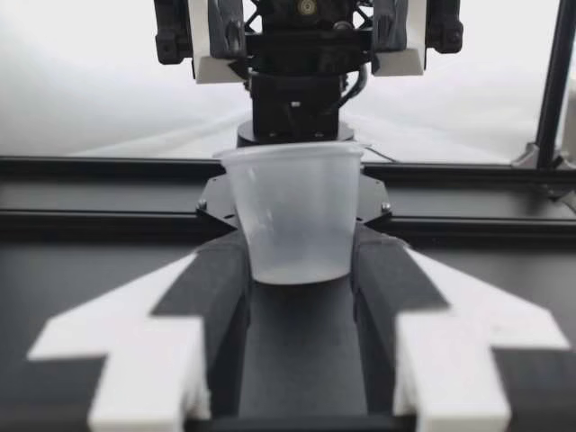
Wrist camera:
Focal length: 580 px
Q1. How far away does the spot at pixel [206, 149] sit from the point where this was shot?
A1. Approximately 0.863 m.

Q2. how far apart the spot at pixel [87, 177] and the spot at pixel [329, 108]
A2. Approximately 0.337 m.

Q3. Depth order question: does the spot at pixel [550, 283] come after the spot at pixel [78, 36] going away from the camera? Answer yes or no.
A3. No.

